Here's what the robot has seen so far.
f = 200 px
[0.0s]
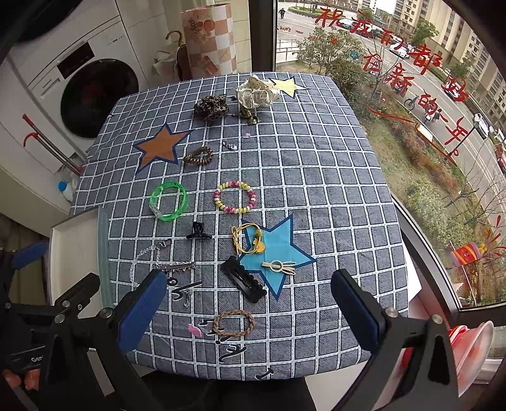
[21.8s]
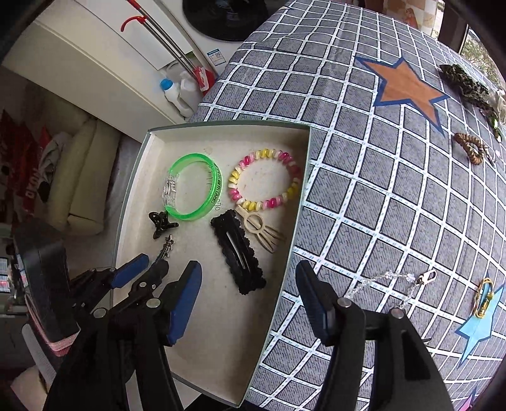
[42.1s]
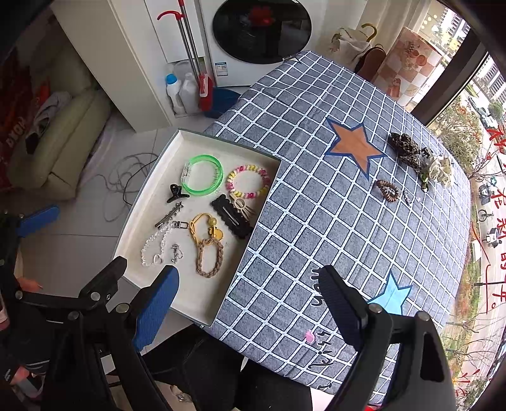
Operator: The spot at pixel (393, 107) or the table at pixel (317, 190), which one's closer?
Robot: the table at pixel (317, 190)
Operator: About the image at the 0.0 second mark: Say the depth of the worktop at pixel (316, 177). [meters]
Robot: approx. 0.353 meters
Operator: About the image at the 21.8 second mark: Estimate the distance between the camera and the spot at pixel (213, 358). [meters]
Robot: approx. 0.180 meters
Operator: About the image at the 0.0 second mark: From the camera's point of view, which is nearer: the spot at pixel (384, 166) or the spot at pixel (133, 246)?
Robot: the spot at pixel (133, 246)
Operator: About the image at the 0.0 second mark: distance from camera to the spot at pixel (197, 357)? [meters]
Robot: approx. 0.247 meters
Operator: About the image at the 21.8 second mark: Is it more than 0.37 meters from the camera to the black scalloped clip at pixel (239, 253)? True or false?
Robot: false
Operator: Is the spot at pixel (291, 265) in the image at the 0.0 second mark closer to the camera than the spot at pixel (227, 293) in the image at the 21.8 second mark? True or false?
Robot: false
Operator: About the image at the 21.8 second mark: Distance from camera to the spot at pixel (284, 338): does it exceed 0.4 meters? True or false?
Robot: false
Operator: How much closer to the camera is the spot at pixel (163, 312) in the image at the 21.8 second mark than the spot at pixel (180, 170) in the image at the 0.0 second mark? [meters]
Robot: 0.301 meters
